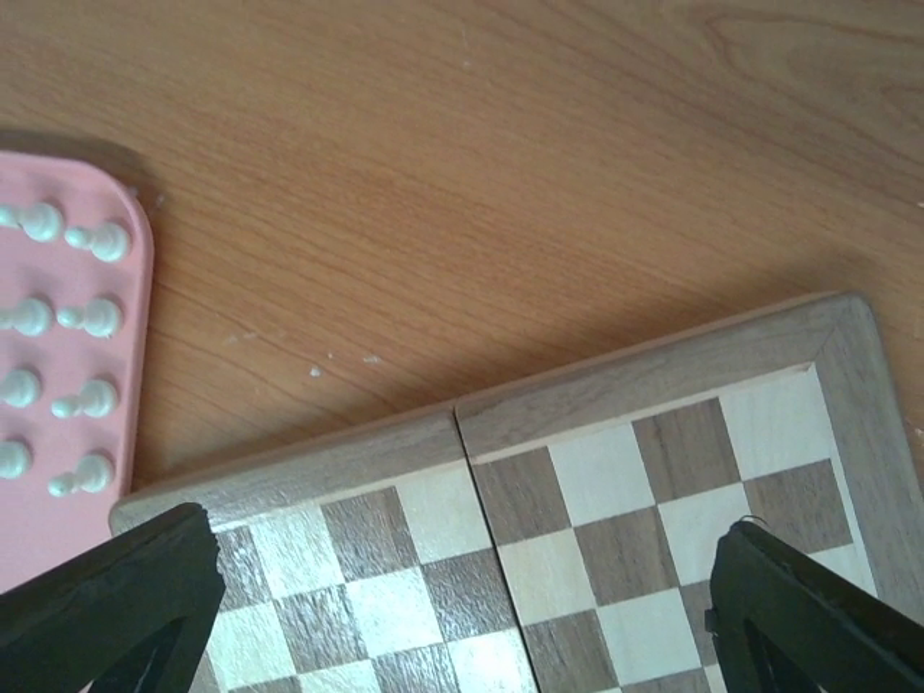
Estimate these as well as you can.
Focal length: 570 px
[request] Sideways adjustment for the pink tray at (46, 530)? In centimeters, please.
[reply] left: 18.5
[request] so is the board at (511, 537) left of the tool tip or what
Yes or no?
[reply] No.
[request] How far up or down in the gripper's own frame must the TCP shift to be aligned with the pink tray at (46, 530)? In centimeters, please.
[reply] down: 10.7
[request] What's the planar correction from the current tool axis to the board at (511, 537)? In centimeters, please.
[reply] right: 1.5, down: 7.7
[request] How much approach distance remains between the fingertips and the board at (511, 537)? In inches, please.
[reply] 3.2
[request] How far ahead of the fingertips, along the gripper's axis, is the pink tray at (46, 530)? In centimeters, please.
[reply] 11.1
